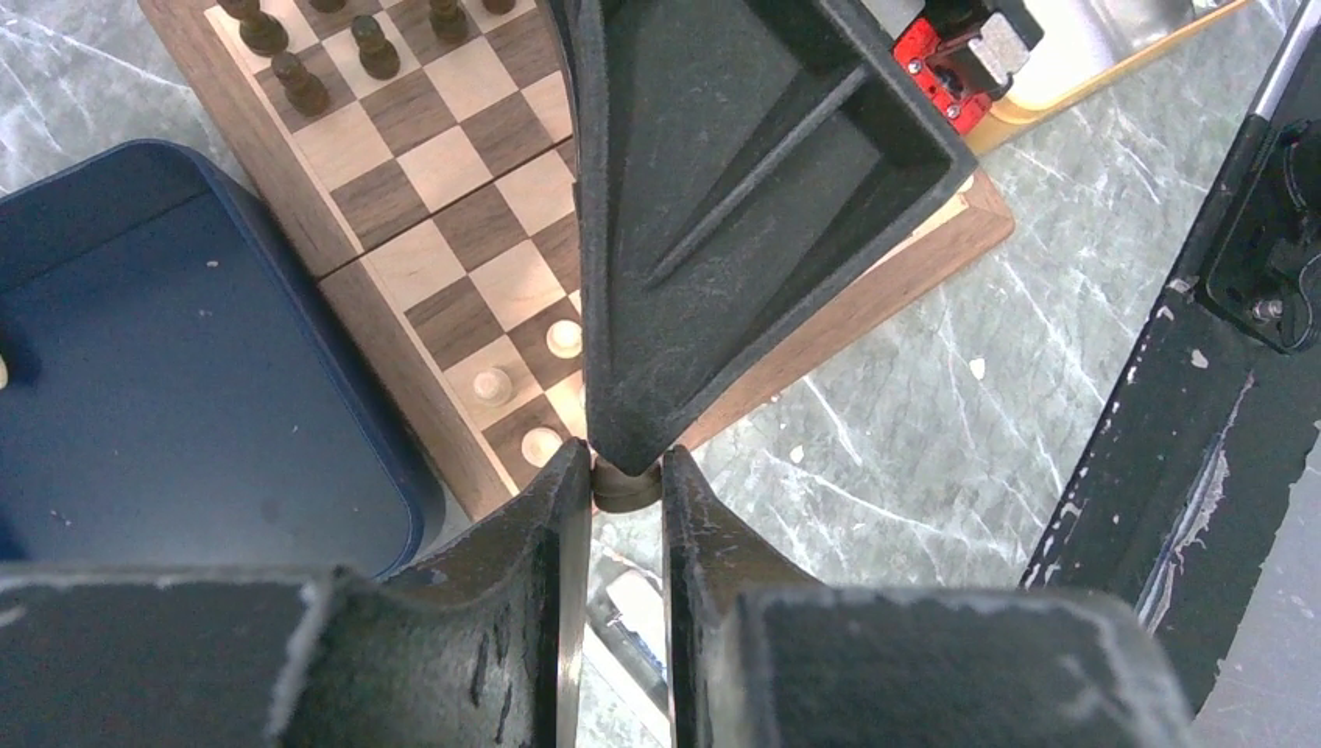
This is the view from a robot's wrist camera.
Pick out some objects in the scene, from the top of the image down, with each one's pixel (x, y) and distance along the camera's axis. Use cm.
- silver metal object: [999, 49]; 9.9 cm
- red plastic part: [912, 52]; 10.6 cm
- wooden chessboard: [430, 206]; 28.4 cm
- light wooden chess piece: [491, 387]; 27.9 cm
- dark blue tray: [179, 390]; 28.5 cm
- light wooden chess piece: [539, 444]; 28.1 cm

